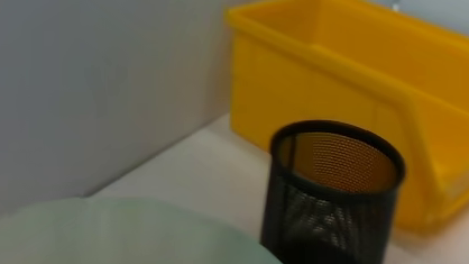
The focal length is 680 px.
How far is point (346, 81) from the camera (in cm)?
51.2
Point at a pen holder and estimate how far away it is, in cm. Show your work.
Pixel: (330, 219)
Endpoints: (264, 205), (388, 234)
Size in the image = √((388 - 264)² + (234 - 205)²) = 127 px
Physical size ≈ 7.5 cm
Distance from the camera = focal length · physical size / size in the image = 680 · 7.5 / 127 = 40.2 cm
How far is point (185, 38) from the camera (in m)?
0.570
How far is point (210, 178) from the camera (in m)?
0.568
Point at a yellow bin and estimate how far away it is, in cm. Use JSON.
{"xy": [368, 84], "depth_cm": 49.3}
